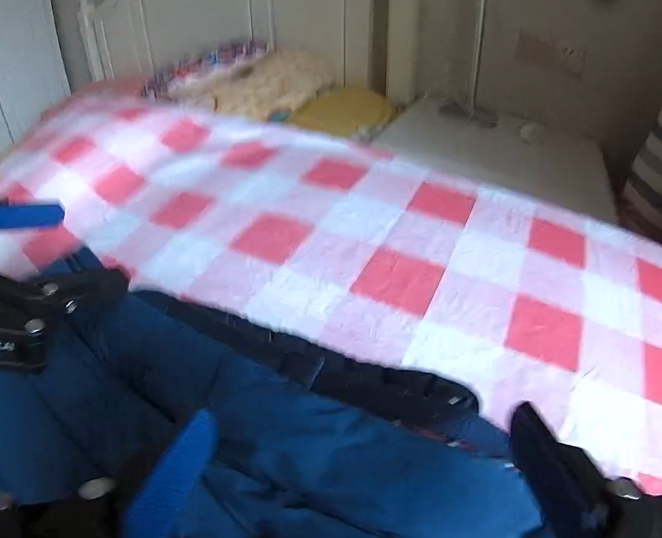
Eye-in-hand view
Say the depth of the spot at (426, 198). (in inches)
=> 13.9 inches
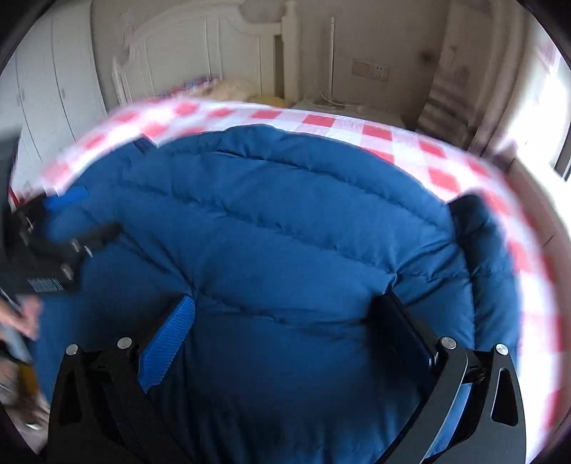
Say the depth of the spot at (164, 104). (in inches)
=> 17.1 inches
